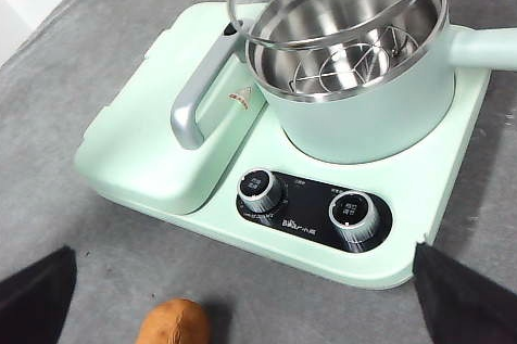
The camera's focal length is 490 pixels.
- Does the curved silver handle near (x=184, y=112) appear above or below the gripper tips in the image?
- Above
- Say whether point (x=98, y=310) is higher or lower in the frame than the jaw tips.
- Lower
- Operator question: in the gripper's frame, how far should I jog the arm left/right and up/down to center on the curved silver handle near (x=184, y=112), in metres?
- Left 0.053 m / down 0.055 m
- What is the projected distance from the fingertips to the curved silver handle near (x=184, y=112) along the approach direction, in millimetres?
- 300 mm
